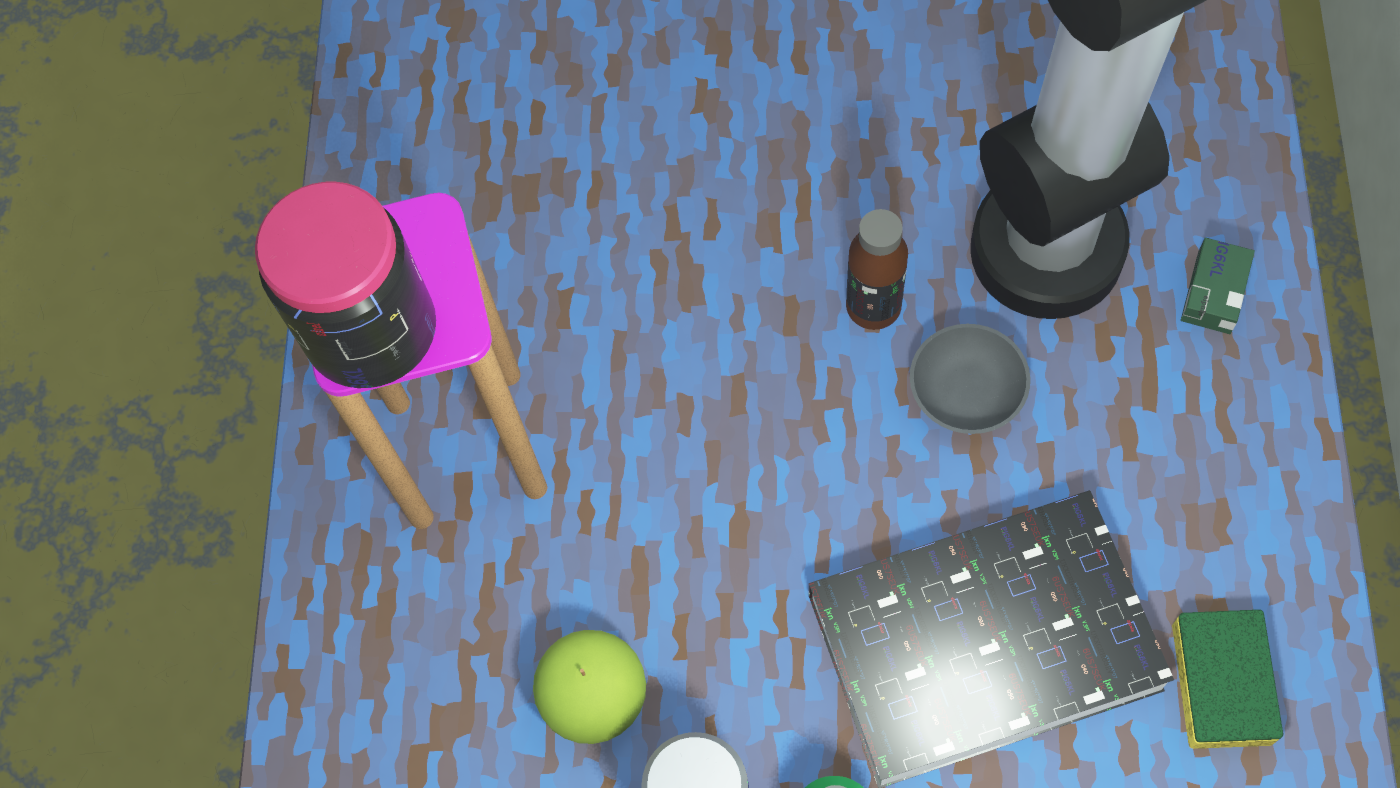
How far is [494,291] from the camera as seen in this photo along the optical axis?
1.341 metres

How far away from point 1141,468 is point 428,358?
53.9 centimetres

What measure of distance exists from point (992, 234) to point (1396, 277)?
0.918 metres

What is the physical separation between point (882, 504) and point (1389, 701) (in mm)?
949

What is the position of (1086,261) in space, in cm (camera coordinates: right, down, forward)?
(28.7, -9.9, 128.5)

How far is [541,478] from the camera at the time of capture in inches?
49.20

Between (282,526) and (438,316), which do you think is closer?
(438,316)

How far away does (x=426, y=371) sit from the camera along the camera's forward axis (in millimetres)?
1029

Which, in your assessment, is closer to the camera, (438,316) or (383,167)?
(438,316)

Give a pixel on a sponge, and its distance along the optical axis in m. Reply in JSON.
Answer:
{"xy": [1227, 679], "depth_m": 1.166}

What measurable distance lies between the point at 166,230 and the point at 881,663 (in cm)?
138.8

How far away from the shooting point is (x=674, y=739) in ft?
3.539

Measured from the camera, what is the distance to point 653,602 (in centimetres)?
123.8

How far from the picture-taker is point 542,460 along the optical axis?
1.284m

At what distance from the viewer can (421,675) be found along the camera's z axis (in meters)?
1.226

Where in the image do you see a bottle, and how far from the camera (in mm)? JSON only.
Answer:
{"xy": [876, 271], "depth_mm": 1227}

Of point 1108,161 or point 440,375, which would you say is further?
point 440,375

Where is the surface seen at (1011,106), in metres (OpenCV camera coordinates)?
(0.249, -0.230, 1.380)

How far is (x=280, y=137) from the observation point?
7.469 ft
